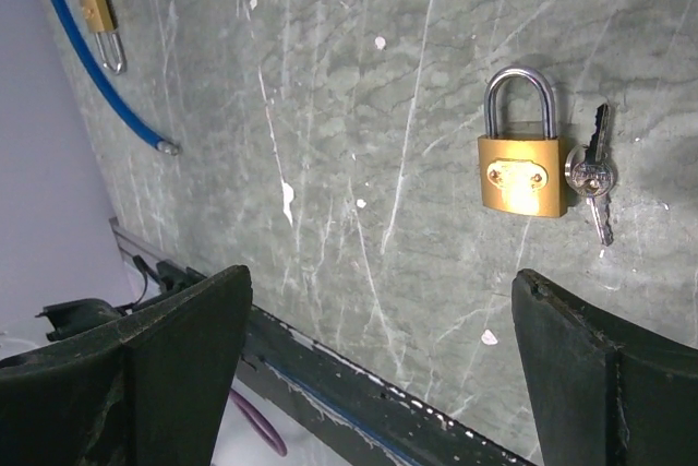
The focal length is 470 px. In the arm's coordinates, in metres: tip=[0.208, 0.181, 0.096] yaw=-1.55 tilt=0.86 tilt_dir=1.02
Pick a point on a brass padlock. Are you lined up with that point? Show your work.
Brass padlock: pixel (519, 160)
Spot straight below the gripper: (511, 206)
Gap right in the image ≈ 0.001 m
Gap up in the image ≈ 0.019 m
Image right, in the arm's axes = (cos(yaw), sin(yaw)) = (cos(-1.55), sin(-1.55)) = (0.021, -1.000)
Image up, in the arm's axes = (-sin(yaw), cos(yaw)) = (1.000, 0.021)
Move = gap right · image right + gap up · image up = 0.001 · (0.021, -1.000) + 0.019 · (1.000, 0.021) = (0.019, -0.001) m
Goal = tip + move = (0.208, 0.181) + (0.019, -0.001) = (0.227, 0.180) m
Distance to move = √(0.019² + (-0.001)²) = 0.019 m
Lined up (within 0.02 m)? 0.019 < 0.02, so yes
